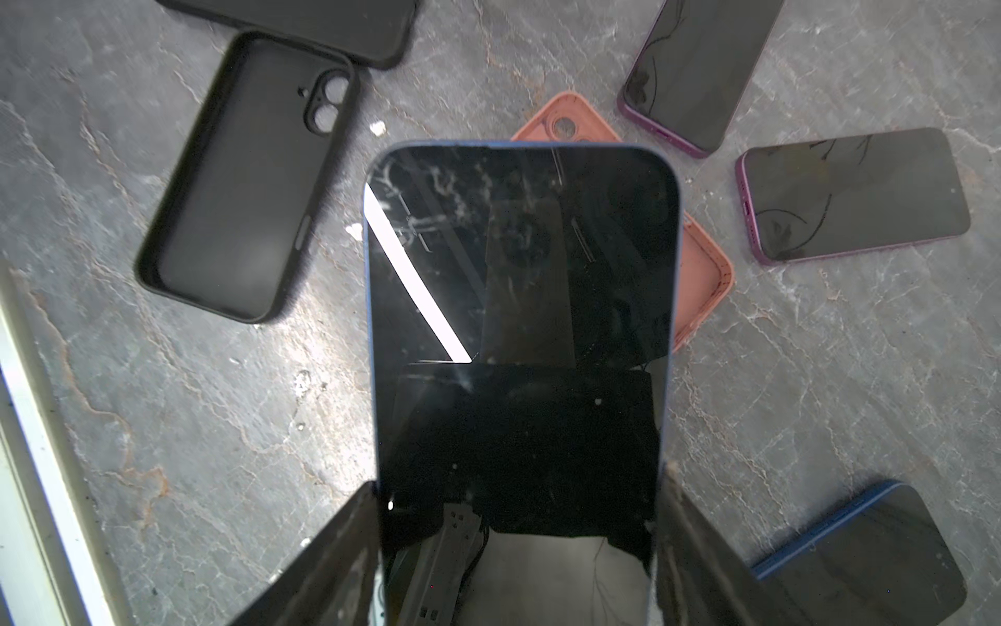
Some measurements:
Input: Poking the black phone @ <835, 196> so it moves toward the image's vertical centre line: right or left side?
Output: right
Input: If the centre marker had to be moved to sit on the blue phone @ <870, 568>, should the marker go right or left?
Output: right
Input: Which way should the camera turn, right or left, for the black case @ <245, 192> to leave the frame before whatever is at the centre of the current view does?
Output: right
